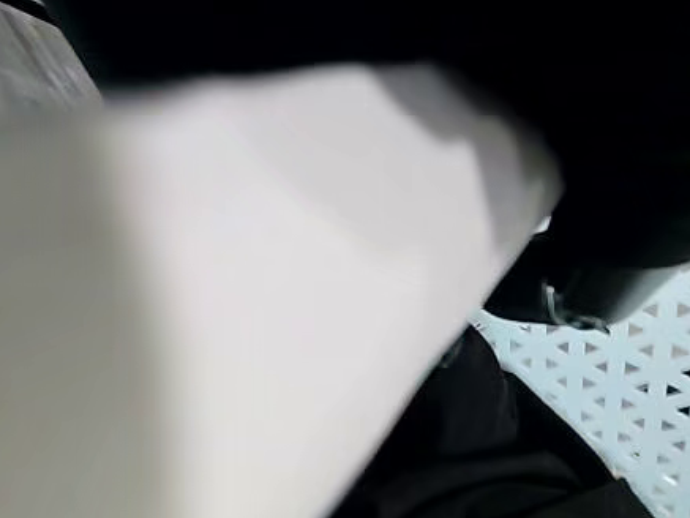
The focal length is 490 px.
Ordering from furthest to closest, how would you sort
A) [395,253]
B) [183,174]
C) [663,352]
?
[663,352] > [395,253] > [183,174]

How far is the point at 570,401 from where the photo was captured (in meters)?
0.238

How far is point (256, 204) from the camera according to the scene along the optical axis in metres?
0.087

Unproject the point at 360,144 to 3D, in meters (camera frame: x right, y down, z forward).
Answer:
(0.002, -0.015, 0.070)

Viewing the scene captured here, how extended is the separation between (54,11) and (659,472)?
28.4cm

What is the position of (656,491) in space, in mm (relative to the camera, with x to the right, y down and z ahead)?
(151, 114, 235)

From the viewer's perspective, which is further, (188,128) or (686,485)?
(686,485)

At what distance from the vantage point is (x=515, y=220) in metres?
0.078

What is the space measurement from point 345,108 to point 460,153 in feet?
0.056

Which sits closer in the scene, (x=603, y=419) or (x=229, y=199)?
(x=229, y=199)

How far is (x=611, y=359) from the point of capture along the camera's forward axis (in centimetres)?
23.0

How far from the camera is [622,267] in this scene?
80 millimetres

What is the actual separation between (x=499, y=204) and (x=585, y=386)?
195 mm

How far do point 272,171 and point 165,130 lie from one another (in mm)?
14

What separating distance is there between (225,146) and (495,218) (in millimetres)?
40

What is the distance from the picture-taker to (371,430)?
0.075 meters

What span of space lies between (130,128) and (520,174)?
2.14 inches

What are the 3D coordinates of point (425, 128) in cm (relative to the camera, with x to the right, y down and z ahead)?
(1.1, -1.7, 6.9)

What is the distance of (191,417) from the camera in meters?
0.081

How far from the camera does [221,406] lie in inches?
3.26

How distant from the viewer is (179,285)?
8.4 cm

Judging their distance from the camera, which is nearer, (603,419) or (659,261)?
(659,261)

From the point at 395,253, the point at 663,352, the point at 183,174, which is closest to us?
the point at 183,174
